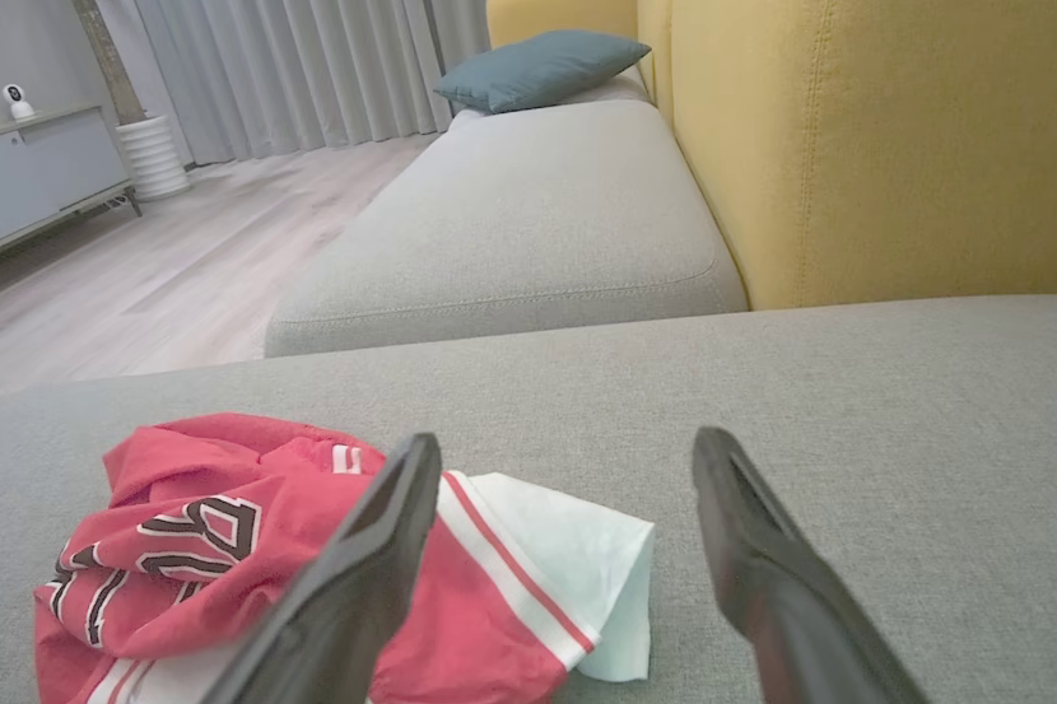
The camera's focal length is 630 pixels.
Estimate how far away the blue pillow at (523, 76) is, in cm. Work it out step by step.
Actual size ~ 53.0 cm
Opposite edges: (449, 100), (632, 41)
Apparent size = sqrt((632 - 449)**2 + (100 - 41)**2) = 192 px
Depth = focal length * actual size / apparent size = 630 * 53.0 / 192 = 173.9 cm
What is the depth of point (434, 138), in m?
3.598
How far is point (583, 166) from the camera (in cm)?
98.5
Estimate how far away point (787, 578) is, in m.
0.077
